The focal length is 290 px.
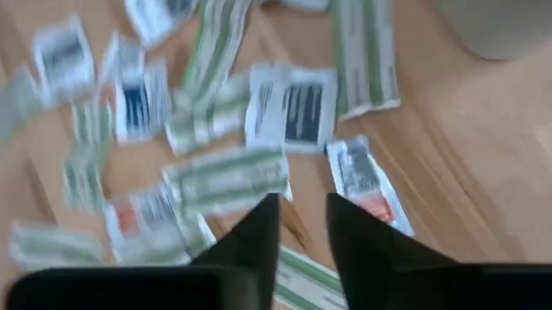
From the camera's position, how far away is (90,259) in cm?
21.2

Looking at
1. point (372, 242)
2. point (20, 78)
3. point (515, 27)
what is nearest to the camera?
point (372, 242)

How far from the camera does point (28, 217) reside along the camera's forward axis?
23.0cm

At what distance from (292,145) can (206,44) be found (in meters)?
0.093

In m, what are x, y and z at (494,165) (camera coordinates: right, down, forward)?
(0.118, 0.006, 0.150)

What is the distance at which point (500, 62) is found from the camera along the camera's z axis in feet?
0.496

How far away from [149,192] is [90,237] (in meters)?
0.063

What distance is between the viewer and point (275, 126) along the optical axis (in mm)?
179

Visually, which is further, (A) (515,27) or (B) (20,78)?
(B) (20,78)

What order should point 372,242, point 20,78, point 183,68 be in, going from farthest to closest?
point 20,78, point 183,68, point 372,242

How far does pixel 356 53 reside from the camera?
0.170 m

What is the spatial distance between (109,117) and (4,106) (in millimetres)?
111

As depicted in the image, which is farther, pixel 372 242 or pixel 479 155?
pixel 479 155

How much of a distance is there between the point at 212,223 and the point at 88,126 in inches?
4.90

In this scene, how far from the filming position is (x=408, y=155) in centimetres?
16.1

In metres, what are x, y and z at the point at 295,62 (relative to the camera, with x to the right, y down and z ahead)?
(0.013, -0.058, 0.180)

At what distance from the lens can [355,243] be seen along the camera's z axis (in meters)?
0.075

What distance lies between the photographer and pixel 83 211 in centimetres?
21.6

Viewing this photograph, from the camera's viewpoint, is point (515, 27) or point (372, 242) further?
point (515, 27)

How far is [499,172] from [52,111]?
0.313 m

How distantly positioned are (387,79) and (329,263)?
11.4 centimetres

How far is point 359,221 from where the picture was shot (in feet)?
0.256

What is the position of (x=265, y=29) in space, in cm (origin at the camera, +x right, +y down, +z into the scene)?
(-0.7, -8.2, 18.6)
